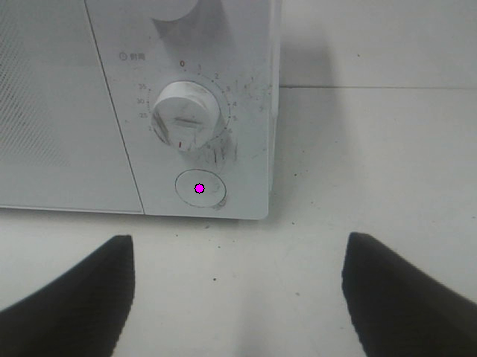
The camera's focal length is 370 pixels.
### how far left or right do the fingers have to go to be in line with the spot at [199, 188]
left 2.5 centimetres

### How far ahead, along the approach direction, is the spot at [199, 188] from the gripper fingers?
13.4 centimetres

